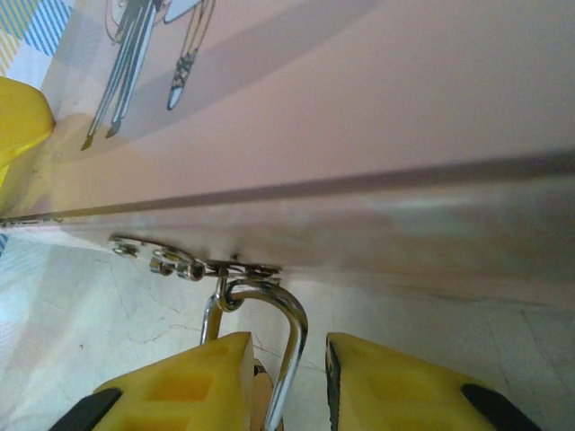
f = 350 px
the spot at pixel x=62, y=350 or the spot at pixel x=64, y=108 in front:
the spot at pixel x=64, y=108
the spot at pixel x=487, y=306 depth estimate:
92mm
measured depth of the spot at pixel x=359, y=367:
71mm
depth at the spot at pixel x=189, y=397:
70mm
